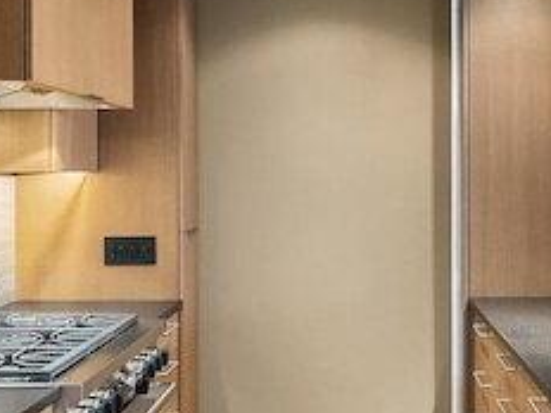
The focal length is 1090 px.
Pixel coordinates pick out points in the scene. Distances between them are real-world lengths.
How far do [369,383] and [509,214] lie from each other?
104 centimetres

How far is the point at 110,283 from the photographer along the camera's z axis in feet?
14.6

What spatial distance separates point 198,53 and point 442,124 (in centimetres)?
113

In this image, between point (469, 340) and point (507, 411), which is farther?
point (469, 340)

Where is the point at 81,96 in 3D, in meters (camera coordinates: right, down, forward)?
(-0.59, -0.33, 3.45)

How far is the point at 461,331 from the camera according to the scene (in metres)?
4.64

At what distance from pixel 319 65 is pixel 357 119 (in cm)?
30

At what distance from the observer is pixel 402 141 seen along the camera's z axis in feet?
16.2

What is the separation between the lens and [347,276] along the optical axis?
493 centimetres

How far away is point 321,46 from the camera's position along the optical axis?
4951mm

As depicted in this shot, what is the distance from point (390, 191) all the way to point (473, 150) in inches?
22.1

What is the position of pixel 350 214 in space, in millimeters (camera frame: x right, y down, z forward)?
(340, 39, 4933)

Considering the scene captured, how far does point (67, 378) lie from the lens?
2737 millimetres

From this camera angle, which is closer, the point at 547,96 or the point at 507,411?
the point at 507,411

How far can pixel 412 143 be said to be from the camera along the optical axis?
4927mm

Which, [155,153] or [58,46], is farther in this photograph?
[155,153]

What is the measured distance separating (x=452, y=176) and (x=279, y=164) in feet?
2.57

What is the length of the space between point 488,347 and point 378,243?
3.62ft

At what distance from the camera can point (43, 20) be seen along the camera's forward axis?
3021mm

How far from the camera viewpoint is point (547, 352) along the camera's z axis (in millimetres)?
2986

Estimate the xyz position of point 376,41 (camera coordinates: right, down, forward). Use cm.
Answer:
(46, -74, 494)
